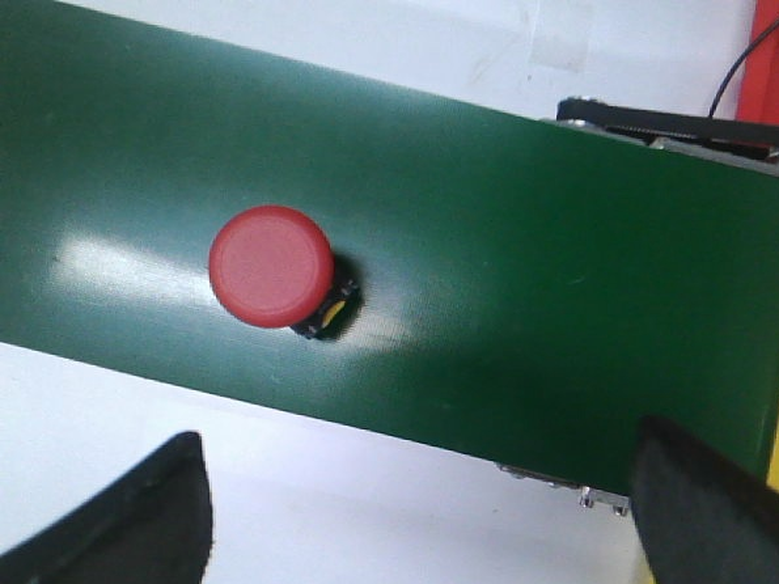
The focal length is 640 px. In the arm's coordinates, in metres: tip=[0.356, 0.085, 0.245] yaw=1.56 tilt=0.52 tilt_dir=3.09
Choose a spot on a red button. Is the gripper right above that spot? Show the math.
Red button: at (271, 262)
Spot straight below the gripper: (420, 436)
Gap right in the picture: about -0.044 m
Gap up in the picture: about 0.056 m
Picture right, in the arm's axes = (cos(yaw), sin(yaw)) = (cos(1.56), sin(1.56)) = (0.011, 1.000)
Picture up, in the arm's axes = (-sin(yaw), cos(yaw)) = (-1.000, 0.011)
Move = gap right * picture right + gap up * picture up = -0.044 * (0.011, 1.000) + 0.056 * (-1.000, 0.011) = (-0.056, -0.043) m
Goal = tip + move = (0.356, 0.085) + (-0.056, -0.043) = (0.300, 0.042) m
Distance to move = sqrt((-0.056)^2 + (-0.043)^2) = 0.071 m
Lined up (within 0.02 m)? 0.071 >= 0.02, so no
